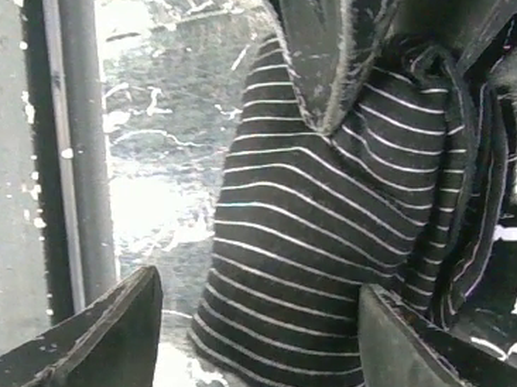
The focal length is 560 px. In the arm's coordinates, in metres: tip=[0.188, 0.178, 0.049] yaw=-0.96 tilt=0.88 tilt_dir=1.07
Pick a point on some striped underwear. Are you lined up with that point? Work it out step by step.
Striped underwear: pixel (387, 201)
Going straight down, the gripper lands at: (253, 296)
Offset right in the image ≈ 0.034 m
Offset up in the image ≈ 0.026 m
Image right, in the arm's axes = (cos(yaw), sin(yaw)) = (cos(-0.96), sin(-0.96)) = (0.574, -0.819)
Image up, in the arm's axes = (-sin(yaw), cos(yaw)) = (0.819, 0.574)
Move = offset right × image right + offset up × image up = 0.034 × (0.574, -0.819) + 0.026 × (0.819, 0.574) = (0.041, -0.013) m
Goal = tip + move = (0.188, 0.178) + (0.041, -0.013) = (0.229, 0.165) m
Distance to move = √(0.041² + (-0.013)²) = 0.043 m
Lined up (within 0.02 m)? 0.043 ≥ 0.02, so no
